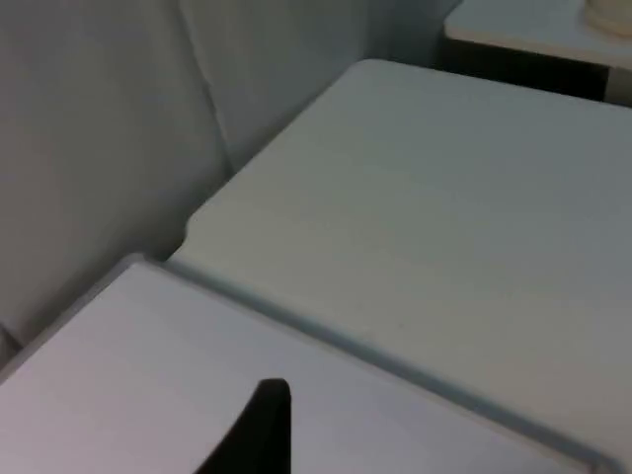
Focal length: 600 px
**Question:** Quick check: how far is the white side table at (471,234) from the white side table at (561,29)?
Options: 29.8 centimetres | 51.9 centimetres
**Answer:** 51.9 centimetres

